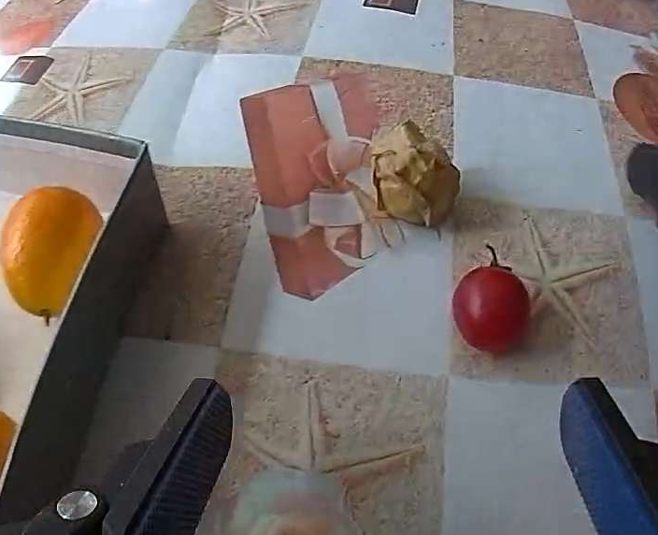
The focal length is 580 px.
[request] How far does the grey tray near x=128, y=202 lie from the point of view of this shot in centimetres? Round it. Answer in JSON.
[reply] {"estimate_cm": 16}
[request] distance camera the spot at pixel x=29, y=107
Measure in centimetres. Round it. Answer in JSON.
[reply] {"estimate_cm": 22}
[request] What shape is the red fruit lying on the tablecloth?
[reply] It is roundish, like a slightly elongated ball with a short stem on top.
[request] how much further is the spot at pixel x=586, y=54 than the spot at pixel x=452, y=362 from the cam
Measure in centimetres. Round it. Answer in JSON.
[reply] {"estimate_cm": 8}
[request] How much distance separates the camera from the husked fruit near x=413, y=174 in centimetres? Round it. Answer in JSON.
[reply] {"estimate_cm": 17}
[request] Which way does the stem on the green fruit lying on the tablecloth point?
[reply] The fruit is red, not green; its stem points up.
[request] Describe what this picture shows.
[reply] A gripper's two jaws reach over a checkered tablecloth with starfish and gift designs, where a red fruit and a papery tan husk lie near a grey-sided box holding orange fruit.
